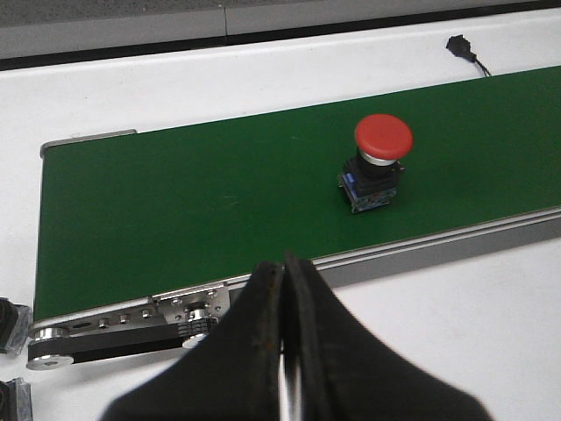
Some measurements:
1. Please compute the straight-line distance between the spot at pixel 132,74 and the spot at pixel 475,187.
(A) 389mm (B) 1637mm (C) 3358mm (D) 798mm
(A) 389mm
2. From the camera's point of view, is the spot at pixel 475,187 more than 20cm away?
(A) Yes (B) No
(A) Yes
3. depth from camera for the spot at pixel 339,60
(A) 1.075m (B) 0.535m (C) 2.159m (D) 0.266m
(B) 0.535m
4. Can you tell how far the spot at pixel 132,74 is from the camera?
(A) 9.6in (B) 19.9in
(B) 19.9in
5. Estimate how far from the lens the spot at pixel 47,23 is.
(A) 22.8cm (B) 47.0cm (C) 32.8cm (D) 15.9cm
(B) 47.0cm
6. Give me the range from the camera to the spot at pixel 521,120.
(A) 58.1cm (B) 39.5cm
(B) 39.5cm
